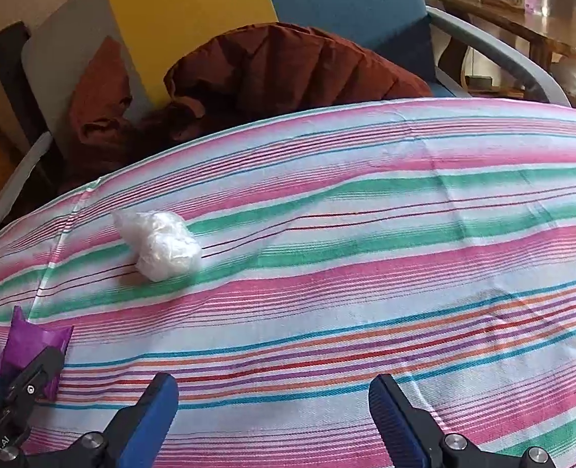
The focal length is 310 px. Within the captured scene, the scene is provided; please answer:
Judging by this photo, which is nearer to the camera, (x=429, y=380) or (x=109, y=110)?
(x=429, y=380)

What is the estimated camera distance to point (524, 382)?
11.2cm

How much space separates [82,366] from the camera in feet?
0.547

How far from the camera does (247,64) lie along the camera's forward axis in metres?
0.396

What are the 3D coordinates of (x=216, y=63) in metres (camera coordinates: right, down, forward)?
(-0.097, -0.252, 0.397)

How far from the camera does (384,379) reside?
9.8 centimetres

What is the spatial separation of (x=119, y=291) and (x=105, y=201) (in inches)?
5.27

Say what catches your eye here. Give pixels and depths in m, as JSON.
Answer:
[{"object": "white wad", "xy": [160, 245], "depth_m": 0.184}]

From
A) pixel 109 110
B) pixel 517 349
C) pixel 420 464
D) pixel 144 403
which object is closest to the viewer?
pixel 420 464

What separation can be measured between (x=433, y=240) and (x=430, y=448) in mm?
137

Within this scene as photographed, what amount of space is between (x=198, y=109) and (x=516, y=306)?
467 millimetres

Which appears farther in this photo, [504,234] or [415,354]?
[504,234]

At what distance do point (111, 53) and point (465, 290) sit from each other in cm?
86.7

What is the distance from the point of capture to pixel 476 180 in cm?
20.2

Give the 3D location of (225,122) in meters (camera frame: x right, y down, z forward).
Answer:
(-0.094, -0.178, 0.463)

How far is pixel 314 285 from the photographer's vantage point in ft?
0.570

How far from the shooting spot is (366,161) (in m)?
0.233

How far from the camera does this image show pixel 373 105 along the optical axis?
11.37 inches
